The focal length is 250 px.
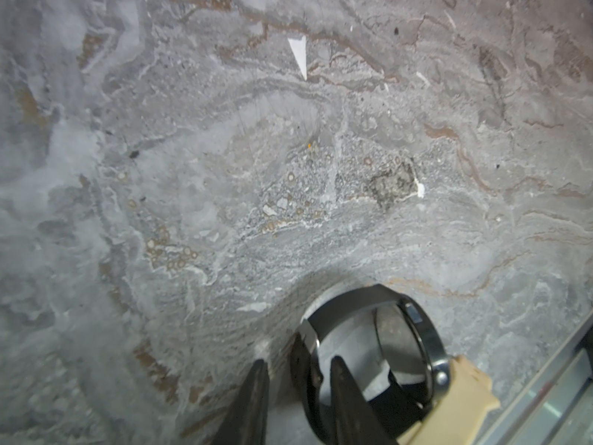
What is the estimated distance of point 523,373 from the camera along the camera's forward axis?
16.4cm

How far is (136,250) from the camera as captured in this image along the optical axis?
87 mm

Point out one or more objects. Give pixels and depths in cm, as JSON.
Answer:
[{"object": "watch", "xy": [397, 339], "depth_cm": 10.3}]

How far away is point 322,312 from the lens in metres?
0.100

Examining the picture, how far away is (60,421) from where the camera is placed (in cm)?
7.6

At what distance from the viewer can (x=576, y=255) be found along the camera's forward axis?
20.5 cm

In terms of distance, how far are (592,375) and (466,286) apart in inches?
6.69

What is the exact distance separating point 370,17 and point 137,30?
0.116m

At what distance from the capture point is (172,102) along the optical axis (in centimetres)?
9.6

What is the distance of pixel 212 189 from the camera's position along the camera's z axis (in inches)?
3.90

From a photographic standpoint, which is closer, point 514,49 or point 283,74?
point 283,74

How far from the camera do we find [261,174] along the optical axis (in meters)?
0.107

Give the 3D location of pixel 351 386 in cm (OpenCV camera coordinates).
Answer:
(1.7, 4.8, 7.6)

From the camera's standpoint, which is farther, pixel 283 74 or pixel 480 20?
pixel 480 20

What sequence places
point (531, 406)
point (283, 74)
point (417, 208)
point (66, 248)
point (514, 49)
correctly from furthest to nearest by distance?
point (514, 49) > point (531, 406) > point (417, 208) > point (283, 74) > point (66, 248)

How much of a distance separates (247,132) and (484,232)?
0.159 m

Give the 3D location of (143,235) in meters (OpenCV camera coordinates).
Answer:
(-0.054, 0.004, 0.088)

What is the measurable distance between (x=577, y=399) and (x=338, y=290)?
0.763 ft
